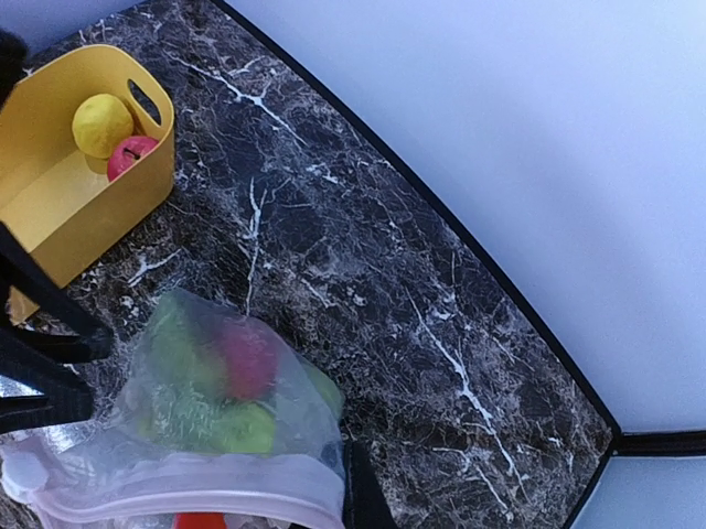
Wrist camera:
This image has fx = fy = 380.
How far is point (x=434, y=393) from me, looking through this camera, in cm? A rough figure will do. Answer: 41 centimetres
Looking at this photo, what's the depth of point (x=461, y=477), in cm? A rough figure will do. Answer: 38 centimetres
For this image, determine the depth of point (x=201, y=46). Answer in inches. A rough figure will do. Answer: 20 inches
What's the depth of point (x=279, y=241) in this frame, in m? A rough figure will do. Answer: 0.42 metres
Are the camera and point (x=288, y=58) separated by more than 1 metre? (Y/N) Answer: N
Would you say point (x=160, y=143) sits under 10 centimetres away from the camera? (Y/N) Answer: N
